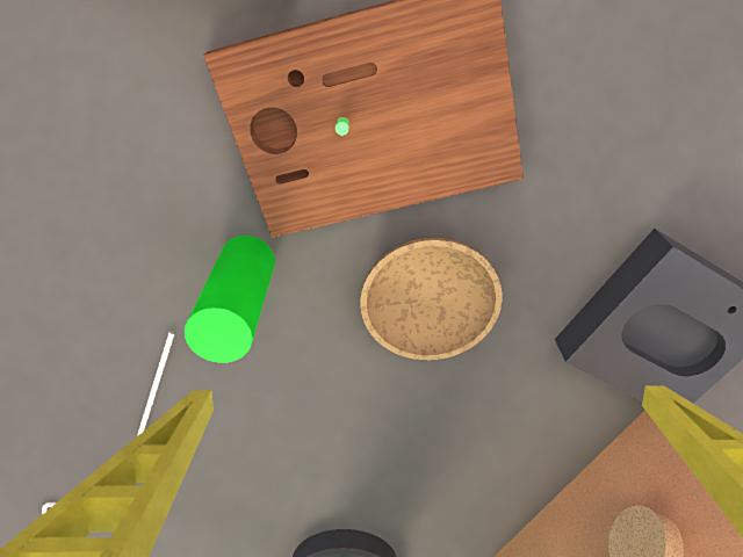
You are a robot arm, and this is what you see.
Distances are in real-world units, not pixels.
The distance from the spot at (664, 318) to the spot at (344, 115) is 22.6 cm.
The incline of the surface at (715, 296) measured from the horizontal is 0 degrees.
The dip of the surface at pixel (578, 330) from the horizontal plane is 90 degrees.
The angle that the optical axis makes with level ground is 60 degrees.
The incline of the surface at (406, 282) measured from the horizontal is 0 degrees.
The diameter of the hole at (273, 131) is 2.4 cm.
